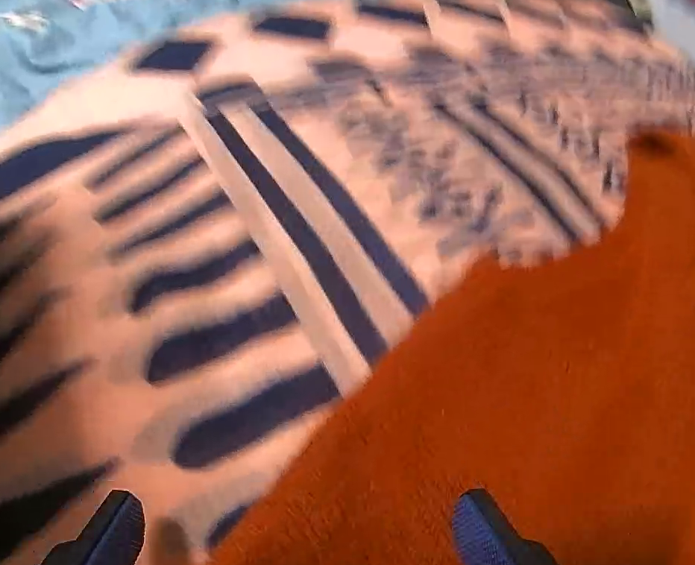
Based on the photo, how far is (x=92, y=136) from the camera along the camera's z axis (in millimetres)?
210

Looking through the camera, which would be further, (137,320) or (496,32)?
(496,32)

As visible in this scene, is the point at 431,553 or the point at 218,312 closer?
the point at 431,553

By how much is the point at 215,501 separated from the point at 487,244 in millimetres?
128

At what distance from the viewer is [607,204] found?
18.6 centimetres

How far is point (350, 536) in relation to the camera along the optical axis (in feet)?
0.340

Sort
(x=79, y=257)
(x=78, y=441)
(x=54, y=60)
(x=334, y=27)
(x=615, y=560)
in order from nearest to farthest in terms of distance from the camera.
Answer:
(x=615, y=560)
(x=78, y=441)
(x=79, y=257)
(x=334, y=27)
(x=54, y=60)

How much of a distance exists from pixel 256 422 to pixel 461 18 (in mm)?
334

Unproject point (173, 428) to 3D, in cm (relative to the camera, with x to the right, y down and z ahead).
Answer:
(-5.1, 4.2, 12.3)

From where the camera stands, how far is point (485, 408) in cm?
12.5

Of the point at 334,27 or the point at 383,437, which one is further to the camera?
the point at 334,27

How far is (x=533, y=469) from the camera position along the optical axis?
11.4 cm

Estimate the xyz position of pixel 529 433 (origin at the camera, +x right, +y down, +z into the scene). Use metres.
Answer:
(0.054, 0.041, 0.121)

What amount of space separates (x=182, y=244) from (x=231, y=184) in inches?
1.37

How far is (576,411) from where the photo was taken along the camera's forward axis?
125 mm

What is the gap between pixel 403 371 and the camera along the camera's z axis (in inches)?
5.24

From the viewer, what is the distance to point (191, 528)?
0.350 feet

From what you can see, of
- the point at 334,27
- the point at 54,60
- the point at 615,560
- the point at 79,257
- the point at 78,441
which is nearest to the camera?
the point at 615,560

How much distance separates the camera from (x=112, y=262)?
0.159m

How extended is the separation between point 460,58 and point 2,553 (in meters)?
0.334

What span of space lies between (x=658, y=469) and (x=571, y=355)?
0.048 meters

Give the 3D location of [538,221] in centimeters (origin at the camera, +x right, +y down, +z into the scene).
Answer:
(7.8, -2.7, 17.5)

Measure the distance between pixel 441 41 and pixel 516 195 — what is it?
0.157 metres
